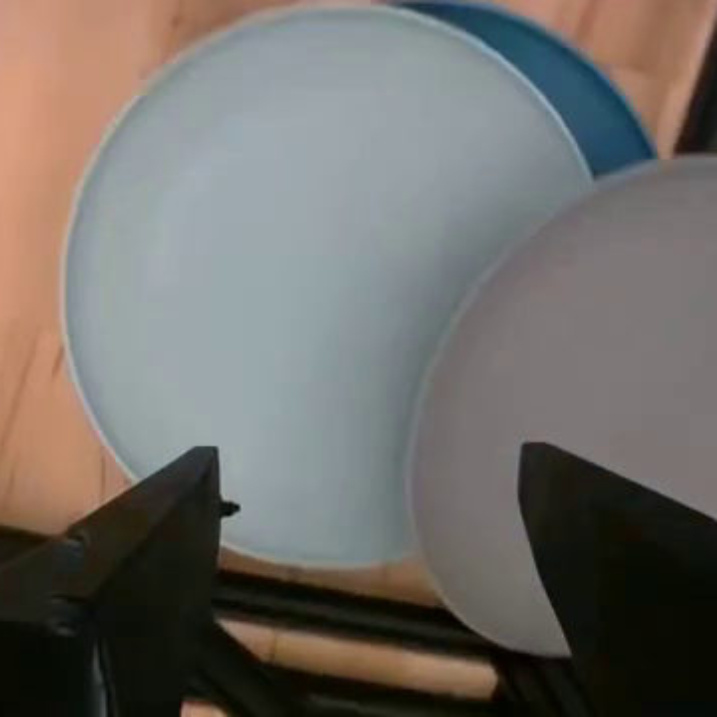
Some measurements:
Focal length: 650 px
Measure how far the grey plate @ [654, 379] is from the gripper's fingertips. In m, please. Around 0.293 m, I'd say.
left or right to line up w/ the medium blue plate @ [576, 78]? It's right for the medium blue plate @ [576, 78].
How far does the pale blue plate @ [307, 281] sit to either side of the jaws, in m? I'd say 0.013 m to the left.
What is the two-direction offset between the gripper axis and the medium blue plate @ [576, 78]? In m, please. You'd move 0.119 m to the right and 0.080 m up.
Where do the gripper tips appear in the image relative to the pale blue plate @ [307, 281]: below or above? In the image, the gripper tips are below the pale blue plate @ [307, 281].
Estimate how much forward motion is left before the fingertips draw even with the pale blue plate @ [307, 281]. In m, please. About 0.229 m.
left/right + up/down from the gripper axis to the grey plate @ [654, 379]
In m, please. The in-plane displacement from the gripper axis to the grey plate @ [654, 379] amounts to 0.173 m to the right and 0.070 m down.
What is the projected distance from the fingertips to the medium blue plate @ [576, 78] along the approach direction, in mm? 248 mm forward.
